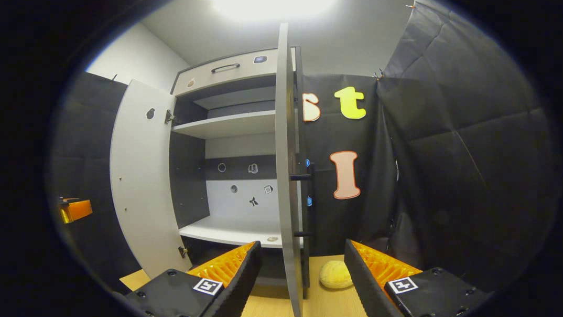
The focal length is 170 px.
[request] How far is point <342, 194> from me, looking through this camera, in cm?
[reply] ~79.9cm
[request] Does point <351, 98> lie farther from the camera than the yellow ball near <335, 275>? Return a boolean.
[reply] true
[request] Can you measure point <342, 194> to the yellow ball near <335, 275>, in cm?
[reply] ~47.1cm
